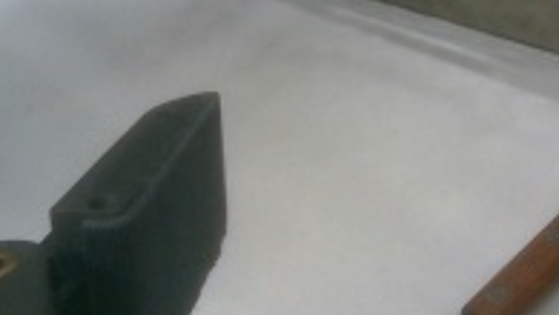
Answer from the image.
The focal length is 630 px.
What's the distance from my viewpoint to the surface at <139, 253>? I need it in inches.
2.8 in

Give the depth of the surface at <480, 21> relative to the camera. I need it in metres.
0.270 m

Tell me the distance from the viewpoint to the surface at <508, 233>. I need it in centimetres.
20.5 cm

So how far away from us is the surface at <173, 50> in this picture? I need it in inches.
13.2 in

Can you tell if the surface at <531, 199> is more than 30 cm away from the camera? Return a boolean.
false

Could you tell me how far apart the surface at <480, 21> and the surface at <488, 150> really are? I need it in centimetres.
7.3 cm

